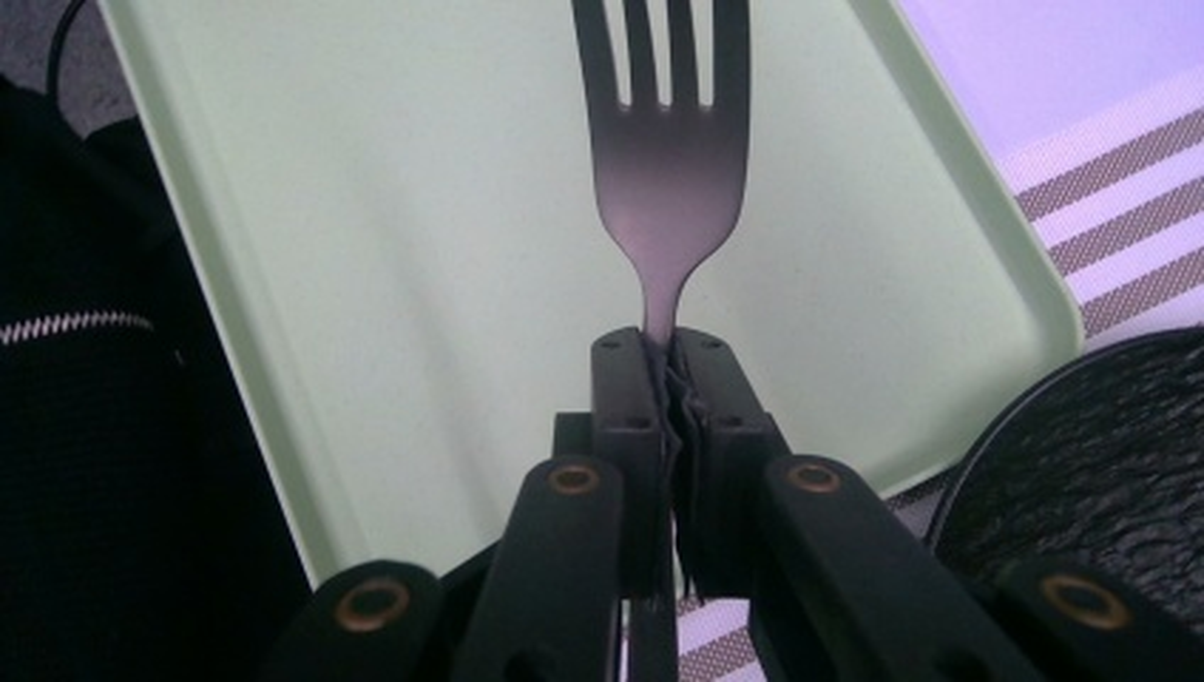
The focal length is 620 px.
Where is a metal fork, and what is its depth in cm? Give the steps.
Position in the image: (671, 149)
Opposite edges: (594, 174), (745, 174)
Size in pixels = 745 - 594 = 151 px
Physical size ≈ 2.4 cm
Distance from the camera = focal length * physical size / size in pixels = 620 * 2.4 / 151 = 9.9 cm
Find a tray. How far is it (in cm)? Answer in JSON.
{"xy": [364, 126], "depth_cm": 23.4}
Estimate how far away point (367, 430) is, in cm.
21.7
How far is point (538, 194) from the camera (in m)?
0.229
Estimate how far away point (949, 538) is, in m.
0.187
